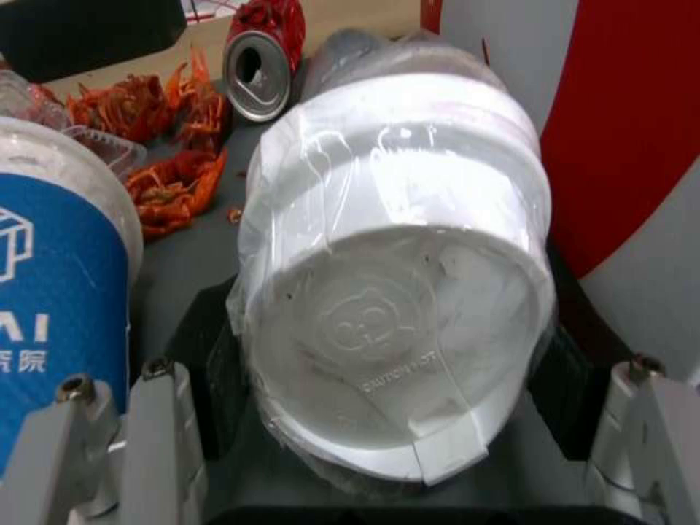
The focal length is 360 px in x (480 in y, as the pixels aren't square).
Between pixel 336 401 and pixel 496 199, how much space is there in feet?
0.20

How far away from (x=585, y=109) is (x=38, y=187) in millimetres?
197

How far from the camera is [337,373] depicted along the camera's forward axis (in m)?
0.10

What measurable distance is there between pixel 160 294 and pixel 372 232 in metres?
0.17

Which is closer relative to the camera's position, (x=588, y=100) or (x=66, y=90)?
(x=588, y=100)

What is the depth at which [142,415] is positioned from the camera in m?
0.07

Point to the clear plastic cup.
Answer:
[393, 241]

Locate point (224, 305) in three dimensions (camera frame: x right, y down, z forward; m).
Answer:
(-0.038, 0.010, 0.105)

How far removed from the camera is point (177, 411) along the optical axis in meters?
0.08

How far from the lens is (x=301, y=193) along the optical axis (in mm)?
84

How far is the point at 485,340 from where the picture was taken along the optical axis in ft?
0.31

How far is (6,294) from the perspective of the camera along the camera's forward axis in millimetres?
105

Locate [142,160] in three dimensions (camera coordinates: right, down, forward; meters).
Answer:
(-0.157, -0.057, 0.262)

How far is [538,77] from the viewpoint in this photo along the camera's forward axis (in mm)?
146

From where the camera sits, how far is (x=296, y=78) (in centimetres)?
34.3

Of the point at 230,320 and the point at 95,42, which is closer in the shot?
the point at 230,320

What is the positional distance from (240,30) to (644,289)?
0.941 ft

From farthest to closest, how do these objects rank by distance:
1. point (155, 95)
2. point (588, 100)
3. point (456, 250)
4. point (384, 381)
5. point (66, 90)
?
point (66, 90) → point (155, 95) → point (588, 100) → point (384, 381) → point (456, 250)
